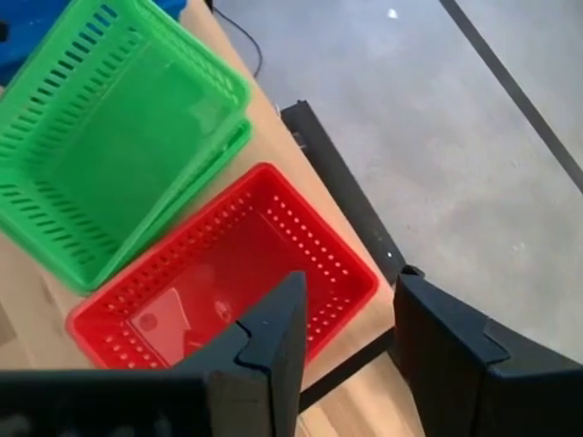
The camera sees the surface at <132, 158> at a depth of 303 millimetres.
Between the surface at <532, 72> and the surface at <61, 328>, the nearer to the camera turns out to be the surface at <61, 328>.
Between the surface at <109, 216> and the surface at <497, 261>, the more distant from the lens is the surface at <497, 261>.
